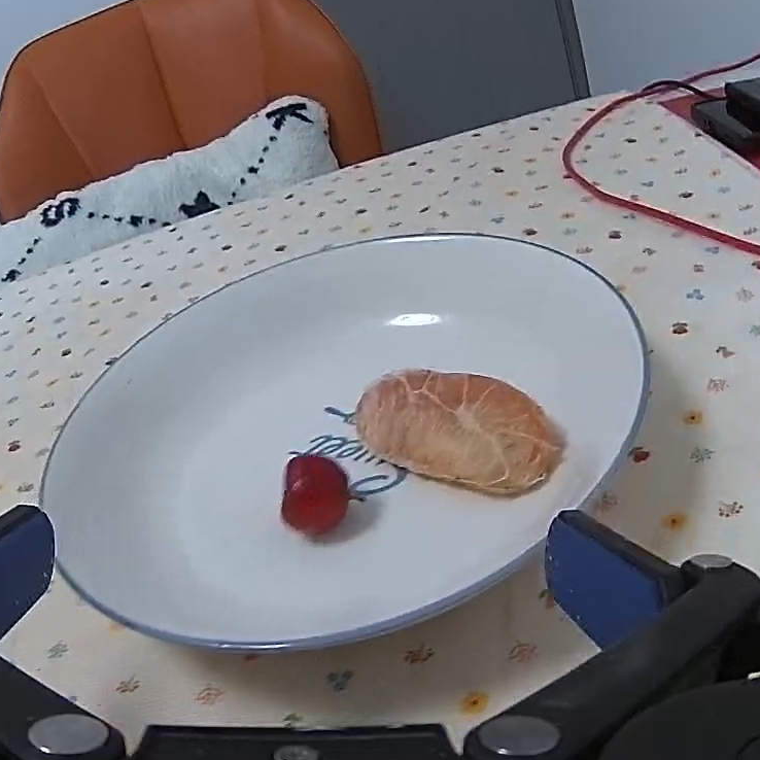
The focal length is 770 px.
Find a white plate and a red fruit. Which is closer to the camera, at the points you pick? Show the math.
White plate: pixel (168, 460), depth ≈ 29.5 cm
Red fruit: pixel (316, 497), depth ≈ 23.6 cm
Depths: 23.6 < 29.5
Closer: red fruit
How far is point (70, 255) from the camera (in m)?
0.831
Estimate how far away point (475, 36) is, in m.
1.810
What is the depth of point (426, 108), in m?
1.896
